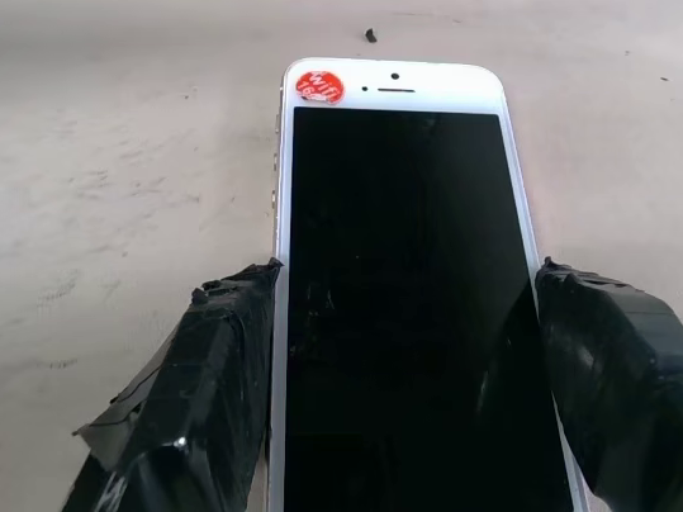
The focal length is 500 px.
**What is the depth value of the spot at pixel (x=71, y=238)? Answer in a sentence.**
The z-distance from the camera to the spot at pixel (x=71, y=238) is 10.8 centimeters.

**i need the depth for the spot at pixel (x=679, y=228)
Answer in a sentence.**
The spot at pixel (x=679, y=228) is at a depth of 11.7 centimeters.

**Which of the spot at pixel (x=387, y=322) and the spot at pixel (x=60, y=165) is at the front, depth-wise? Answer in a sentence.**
Looking at the spot at pixel (x=387, y=322) and the spot at pixel (x=60, y=165), the camera sits closer to the spot at pixel (x=387, y=322).

